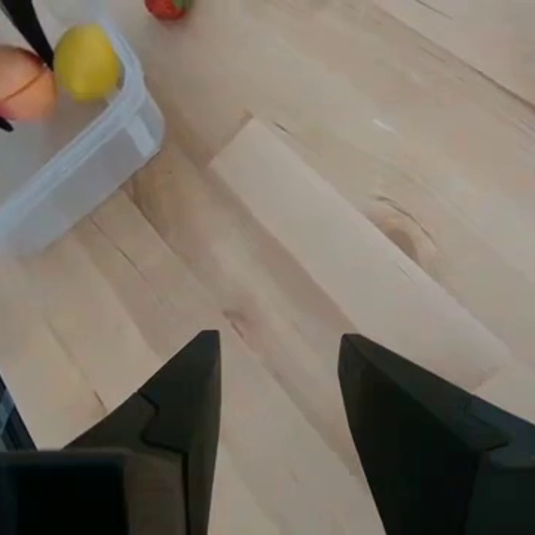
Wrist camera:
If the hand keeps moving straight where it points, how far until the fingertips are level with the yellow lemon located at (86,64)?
The yellow lemon located at (86,64) is 23.7 centimeters ahead.

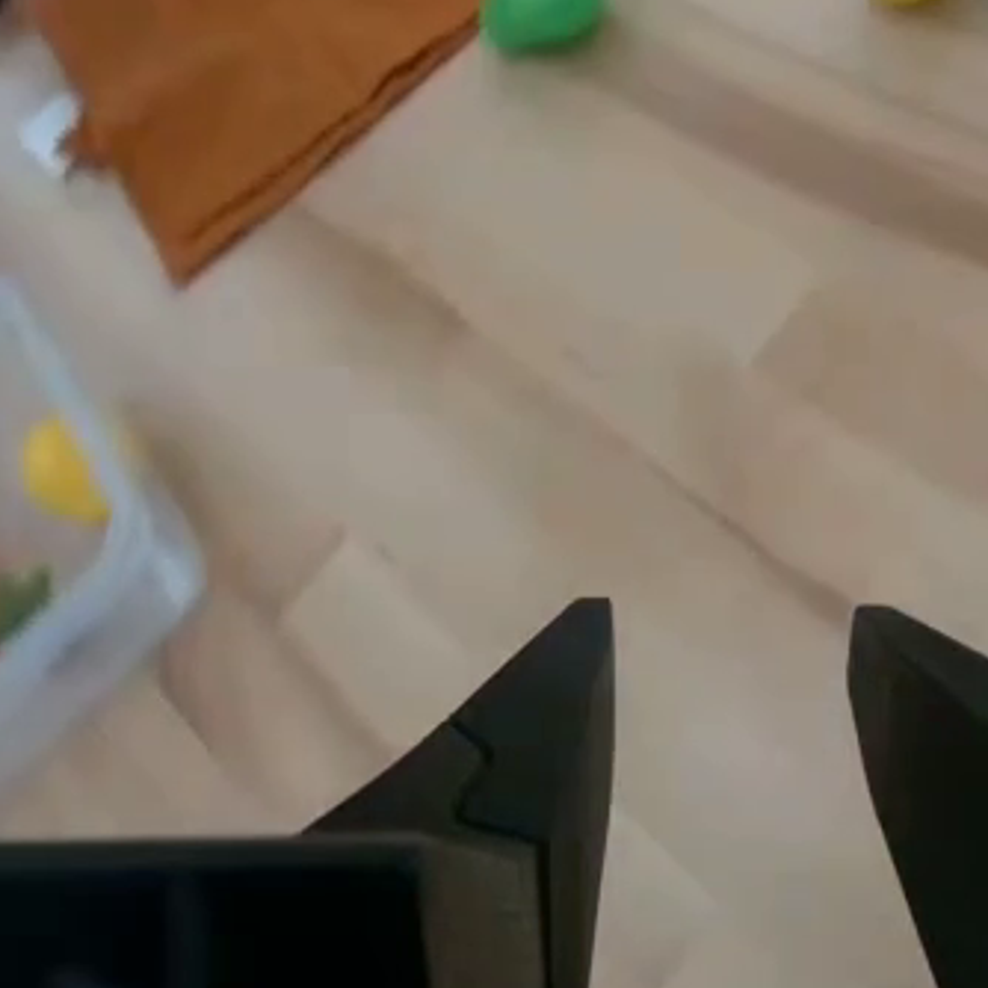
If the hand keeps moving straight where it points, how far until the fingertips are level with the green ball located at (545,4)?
The green ball located at (545,4) is 33.7 centimeters ahead.

